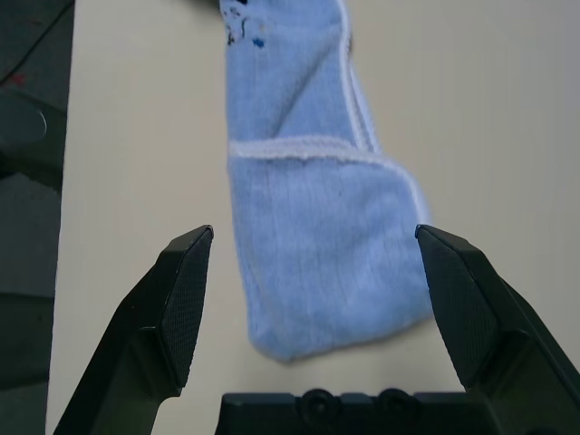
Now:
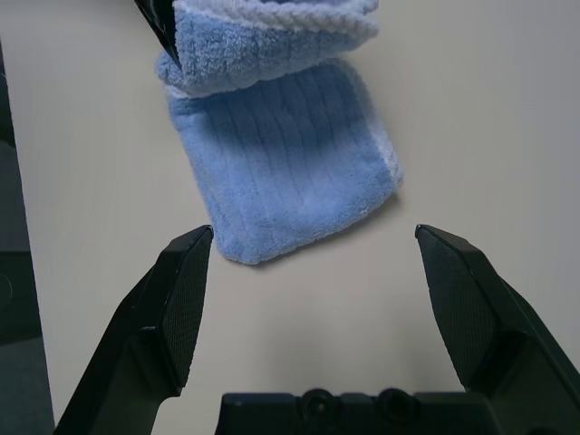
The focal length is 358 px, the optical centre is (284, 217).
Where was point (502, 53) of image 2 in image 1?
[553, 177]
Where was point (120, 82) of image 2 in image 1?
[177, 149]
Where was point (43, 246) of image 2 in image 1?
[70, 302]
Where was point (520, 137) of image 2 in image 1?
[569, 263]
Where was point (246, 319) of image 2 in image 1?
hidden
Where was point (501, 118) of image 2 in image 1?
[550, 241]
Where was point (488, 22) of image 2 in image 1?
[540, 145]
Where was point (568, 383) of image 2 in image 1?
on the gripper
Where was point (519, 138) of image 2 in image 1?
[568, 264]
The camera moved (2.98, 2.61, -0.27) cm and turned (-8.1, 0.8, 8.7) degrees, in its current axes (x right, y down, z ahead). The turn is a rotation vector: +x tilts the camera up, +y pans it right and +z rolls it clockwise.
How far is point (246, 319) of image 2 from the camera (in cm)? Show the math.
Same point in image 1: hidden, so can't triangulate
Depth ≈ 25.1 cm
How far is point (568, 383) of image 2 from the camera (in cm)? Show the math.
Same point in image 1: it moves with the camera, so can't triangulate
Depth ≈ 6.4 cm
